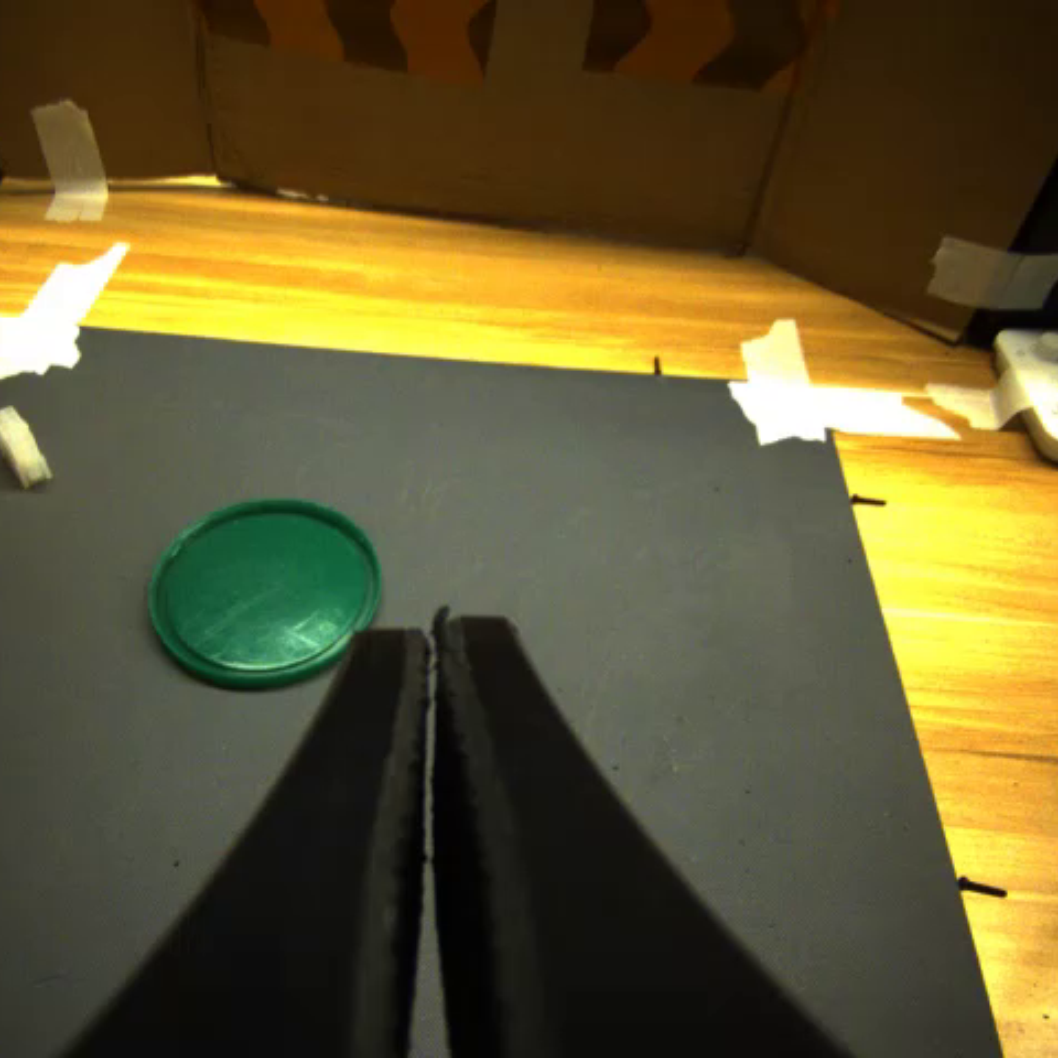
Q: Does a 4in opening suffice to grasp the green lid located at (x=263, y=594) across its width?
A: Yes.
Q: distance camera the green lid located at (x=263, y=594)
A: 428mm or so.
